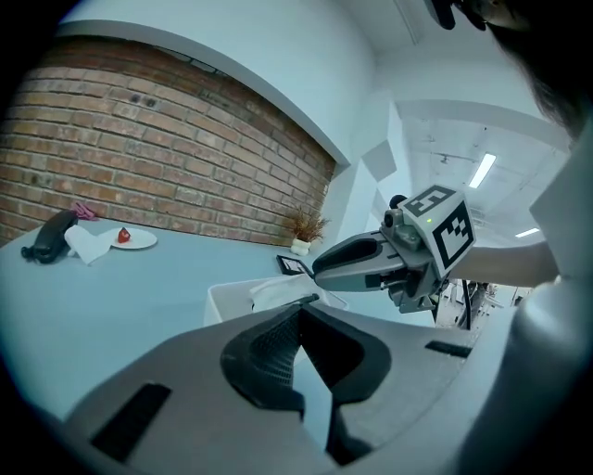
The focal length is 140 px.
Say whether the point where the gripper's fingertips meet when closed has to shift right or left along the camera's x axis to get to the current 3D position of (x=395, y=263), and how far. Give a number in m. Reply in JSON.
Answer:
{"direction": "right", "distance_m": 0.093}

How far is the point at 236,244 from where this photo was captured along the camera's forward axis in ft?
1.89

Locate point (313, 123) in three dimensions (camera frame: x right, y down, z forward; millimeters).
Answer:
(80, -558, 581)

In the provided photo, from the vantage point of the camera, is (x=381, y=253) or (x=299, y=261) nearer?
(x=381, y=253)

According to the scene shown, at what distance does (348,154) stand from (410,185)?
2.88 m

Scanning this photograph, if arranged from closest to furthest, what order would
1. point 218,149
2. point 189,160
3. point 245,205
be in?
point 189,160 < point 218,149 < point 245,205

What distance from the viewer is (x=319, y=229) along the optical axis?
0.77 meters

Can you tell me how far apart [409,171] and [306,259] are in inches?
117.19

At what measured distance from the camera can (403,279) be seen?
13.4cm

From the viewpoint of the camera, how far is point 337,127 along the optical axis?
0.69 meters

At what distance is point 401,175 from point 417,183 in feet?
5.51

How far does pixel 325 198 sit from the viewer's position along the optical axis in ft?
3.22

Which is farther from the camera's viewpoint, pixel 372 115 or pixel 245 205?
pixel 372 115

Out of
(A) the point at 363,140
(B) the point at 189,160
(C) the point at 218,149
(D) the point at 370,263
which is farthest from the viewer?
(A) the point at 363,140

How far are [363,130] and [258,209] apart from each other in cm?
90.8

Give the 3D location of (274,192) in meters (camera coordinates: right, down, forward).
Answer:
(-0.118, -0.229, 0.705)

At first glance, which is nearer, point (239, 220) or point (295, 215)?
point (239, 220)

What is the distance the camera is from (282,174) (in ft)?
2.31

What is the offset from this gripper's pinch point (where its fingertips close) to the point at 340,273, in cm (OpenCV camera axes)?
(4.1, -1.2, 4.1)

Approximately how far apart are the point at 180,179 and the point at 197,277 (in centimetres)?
40.5

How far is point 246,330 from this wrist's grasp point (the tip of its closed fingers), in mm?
59

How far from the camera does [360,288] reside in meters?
0.15

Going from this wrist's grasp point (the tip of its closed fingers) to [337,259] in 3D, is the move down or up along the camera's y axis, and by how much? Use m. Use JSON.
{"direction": "up", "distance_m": 0.022}

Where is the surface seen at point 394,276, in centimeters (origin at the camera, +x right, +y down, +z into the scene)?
(10.9, 4.5, 13.7)

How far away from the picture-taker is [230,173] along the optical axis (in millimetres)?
532

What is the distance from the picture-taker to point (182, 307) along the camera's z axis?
0.17 meters

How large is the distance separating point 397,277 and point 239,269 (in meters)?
0.37
